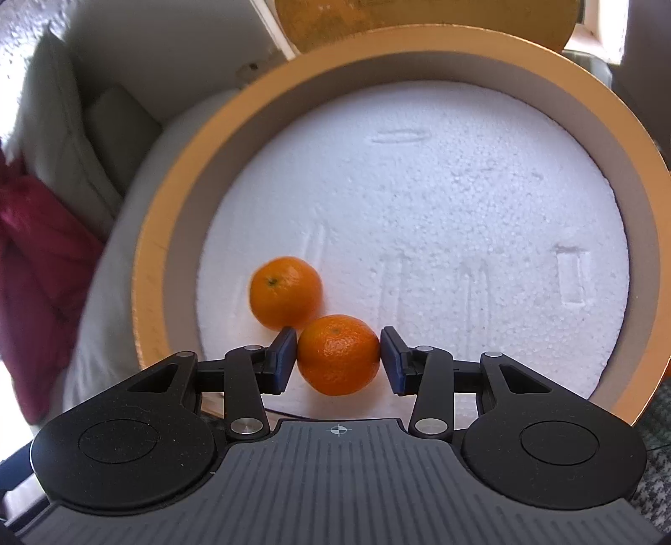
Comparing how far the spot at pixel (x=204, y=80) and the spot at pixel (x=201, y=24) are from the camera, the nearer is the spot at pixel (x=201, y=24).
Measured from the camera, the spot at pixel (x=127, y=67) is 38 centimeters away.
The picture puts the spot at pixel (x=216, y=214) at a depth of 29 centimeters.
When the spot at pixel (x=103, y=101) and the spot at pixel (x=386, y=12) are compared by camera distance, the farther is the spot at pixel (x=103, y=101).
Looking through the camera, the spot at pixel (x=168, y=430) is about 6 centimeters away.
